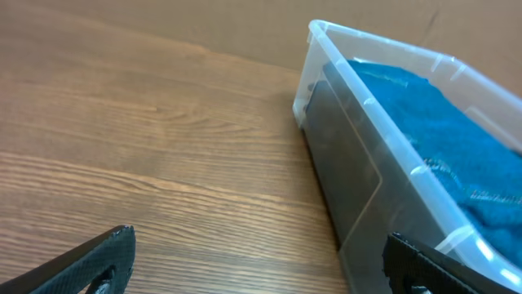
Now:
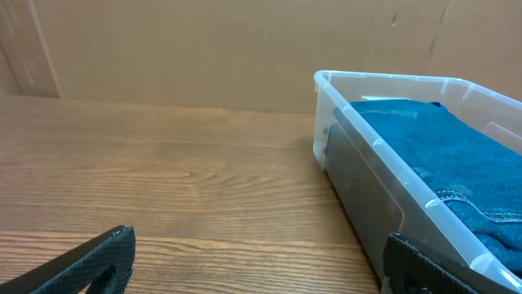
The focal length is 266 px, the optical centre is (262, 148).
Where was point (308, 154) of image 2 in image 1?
[287, 110]
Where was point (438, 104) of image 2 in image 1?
[426, 80]
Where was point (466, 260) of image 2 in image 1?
[444, 231]
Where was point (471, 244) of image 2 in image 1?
[452, 215]
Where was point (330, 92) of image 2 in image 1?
[325, 44]
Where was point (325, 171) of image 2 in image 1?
[302, 129]
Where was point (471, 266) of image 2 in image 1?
[449, 237]
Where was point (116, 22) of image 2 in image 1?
out of view
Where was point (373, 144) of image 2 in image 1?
[364, 103]
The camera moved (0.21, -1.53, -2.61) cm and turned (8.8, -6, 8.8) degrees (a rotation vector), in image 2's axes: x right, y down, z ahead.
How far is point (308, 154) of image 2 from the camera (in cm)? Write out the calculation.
In image 1: (287, 110)
Lens distortion: small
With the camera's turn undone = (287, 110) rotated by (-8.8, 6, -8.8) degrees = (312, 145)
Disparity in y = 145 − 154 = -9 px, too small to triangulate
Depth ≈ 47.1 cm
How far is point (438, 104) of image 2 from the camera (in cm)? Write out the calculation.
In image 1: (426, 80)
Lens distortion: small
With the camera's turn undone = (426, 80) rotated by (-8.8, 6, -8.8) degrees = (450, 92)
Disparity in x = 450 − 438 = 12 px
Pixels from centre = 450 − 262 = 188 px
Depth = (focal length × move right − pixels from centre × move ahead) / disparity = (266 × 0.21 − 188 × (-2.61)) / 12 = (55.86 − (-490.68)) / 12 = 546.54 / 12 = 45.5 cm
